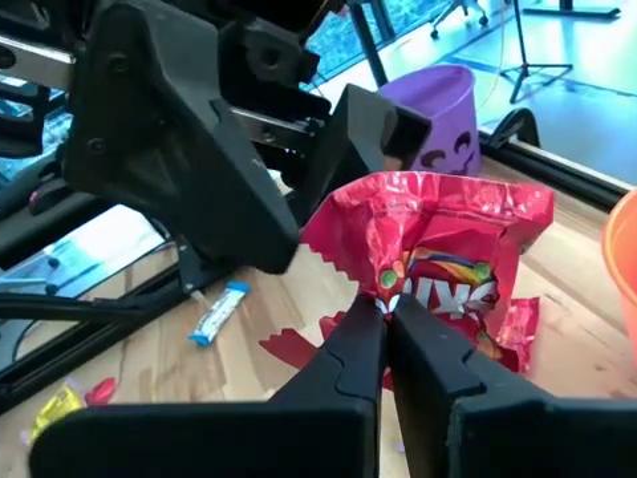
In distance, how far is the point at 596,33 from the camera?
2.441 meters

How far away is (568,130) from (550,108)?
25.2cm

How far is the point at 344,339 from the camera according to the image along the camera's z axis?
0.078 m

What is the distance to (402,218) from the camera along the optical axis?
10.6 centimetres

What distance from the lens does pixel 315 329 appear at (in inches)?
17.94

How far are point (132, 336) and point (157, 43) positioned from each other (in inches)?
21.90

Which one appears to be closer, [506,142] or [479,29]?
[506,142]

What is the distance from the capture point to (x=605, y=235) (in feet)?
0.787

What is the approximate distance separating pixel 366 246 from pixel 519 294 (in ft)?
1.065

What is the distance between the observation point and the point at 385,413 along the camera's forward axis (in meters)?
0.350

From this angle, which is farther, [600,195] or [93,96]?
[600,195]

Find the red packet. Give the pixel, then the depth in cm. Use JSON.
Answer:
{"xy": [439, 259], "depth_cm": 11.1}

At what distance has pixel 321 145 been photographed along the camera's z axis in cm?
16.7

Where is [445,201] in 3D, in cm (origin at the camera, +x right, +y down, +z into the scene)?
(3.3, -1.0, 10.8)

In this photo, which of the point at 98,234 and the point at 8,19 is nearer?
the point at 8,19

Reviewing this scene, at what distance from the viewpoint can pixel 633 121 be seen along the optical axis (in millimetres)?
1744

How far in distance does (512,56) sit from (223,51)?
298.3 cm

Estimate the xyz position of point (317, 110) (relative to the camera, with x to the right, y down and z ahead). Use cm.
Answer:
(0.0, -5.3, 17.9)
